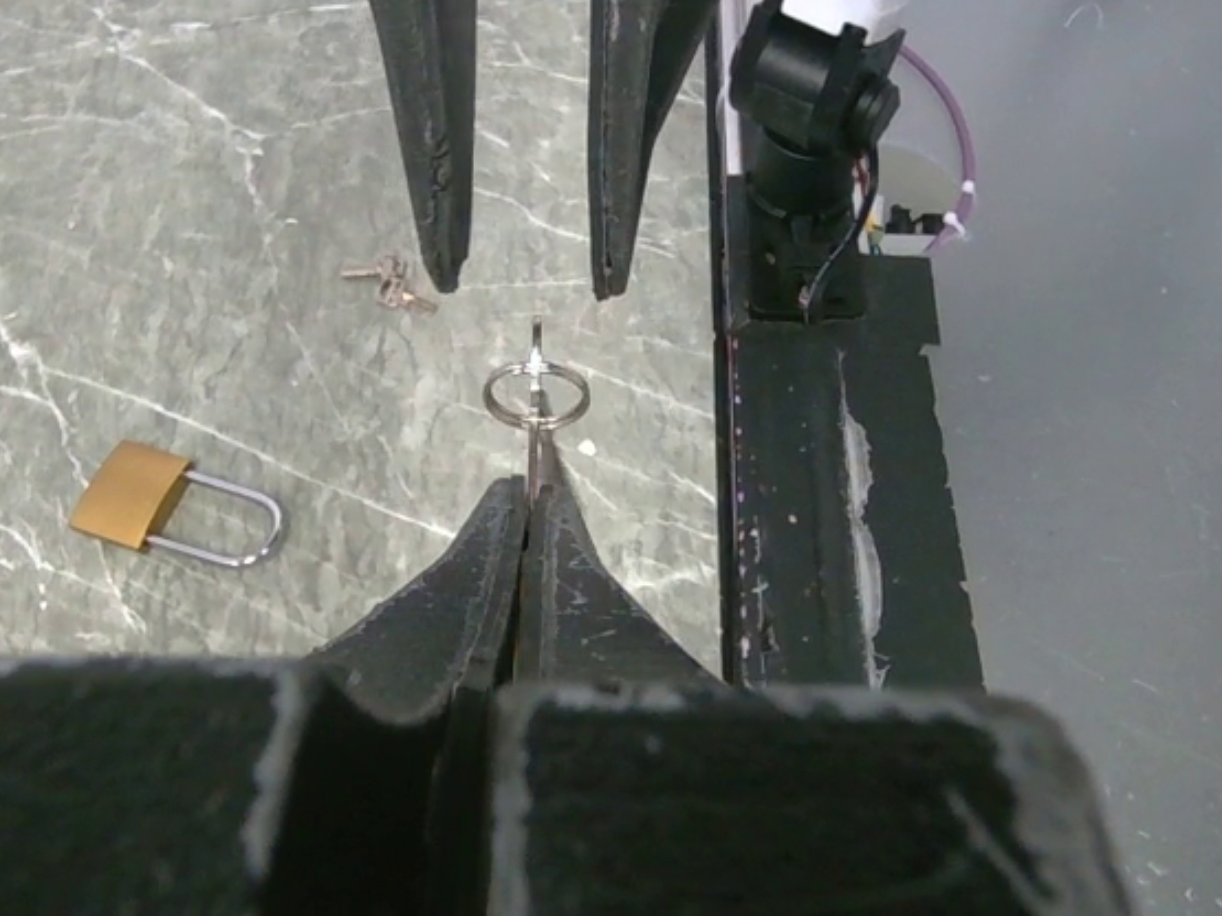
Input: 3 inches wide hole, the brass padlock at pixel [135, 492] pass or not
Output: Yes
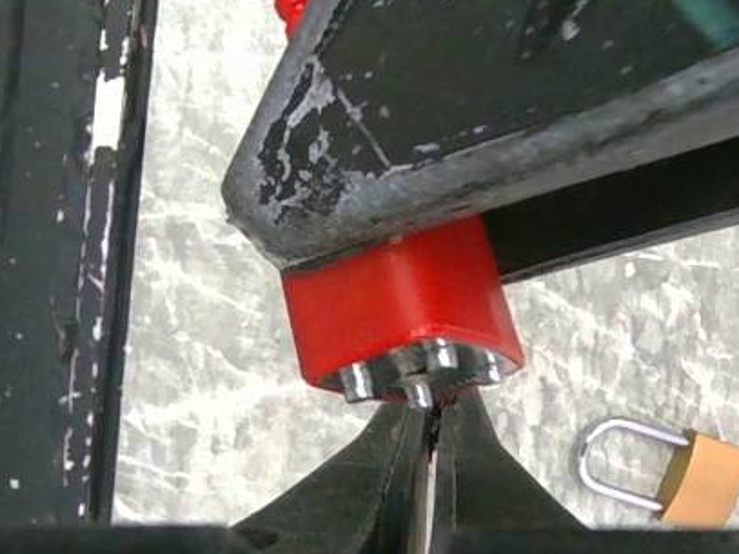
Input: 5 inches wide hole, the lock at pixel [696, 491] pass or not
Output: Yes
